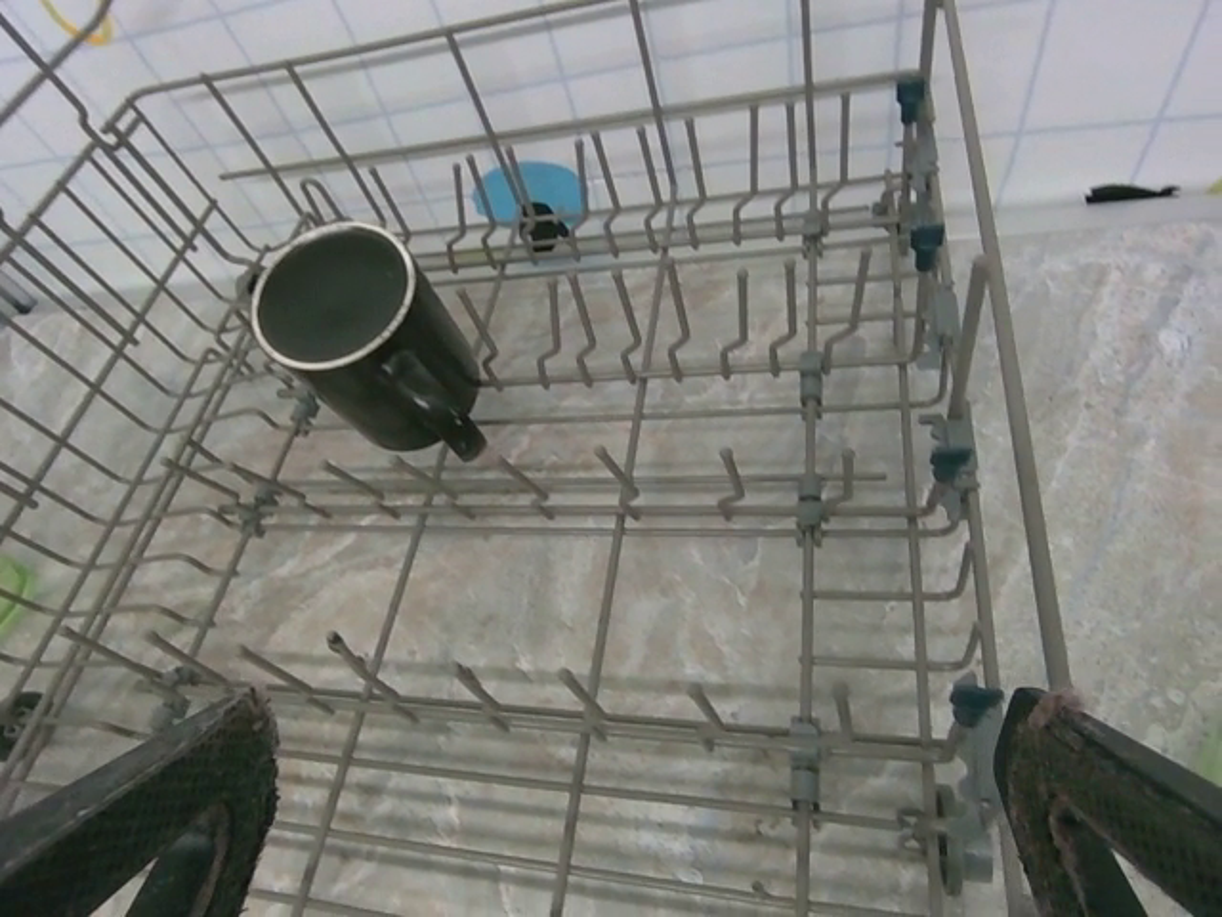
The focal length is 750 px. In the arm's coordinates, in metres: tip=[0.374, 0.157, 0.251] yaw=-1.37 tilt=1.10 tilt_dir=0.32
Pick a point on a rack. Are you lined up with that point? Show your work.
Rack: pixel (638, 660)
Going straight down, the gripper lands at: (786, 911)
Gap right in the image ≈ -0.056 m
Gap up in the image ≈ 0.105 m
Image right, in the arm's axes = (cos(yaw), sin(yaw)) = (cos(-1.37), sin(-1.37)) = (0.199, -0.980)
Image up, in the arm's axes = (-sin(yaw), cos(yaw)) = (0.980, 0.199)
Move = gap right × image right + gap up × image up = -0.056 × (0.199, -0.980) + 0.105 × (0.980, 0.199) = (0.092, 0.076) m
Target = tip + move = (0.374, 0.157) + (0.092, 0.076) = (0.466, 0.233) m
Distance to move = √(0.092² + 0.076²) = 0.119 m
Lined up (within 0.02 m)? 0.119 ≥ 0.02, so no
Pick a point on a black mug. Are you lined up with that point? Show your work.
Black mug: pixel (346, 310)
Going straight down, the gripper lands at: (786, 911)
Gap right in the image ≈ -0.159 m
Gap up in the image ≈ 0.230 m
Image right, in the arm's axes = (cos(yaw), sin(yaw)) = (cos(-1.37), sin(-1.37)) = (0.199, -0.980)
Image up, in the arm's axes = (-sin(yaw), cos(yaw)) = (0.980, 0.199)
Move = gap right × image right + gap up × image up = -0.159 × (0.199, -0.980) + 0.230 × (0.980, 0.199) = (0.194, 0.202) m
Target = tip + move = (0.374, 0.157) + (0.194, 0.202) = (0.568, 0.359) m
Distance to move = √(0.194² + 0.202²) = 0.280 m
Lined up (within 0.02 m)? 0.280 ≥ 0.02, so no
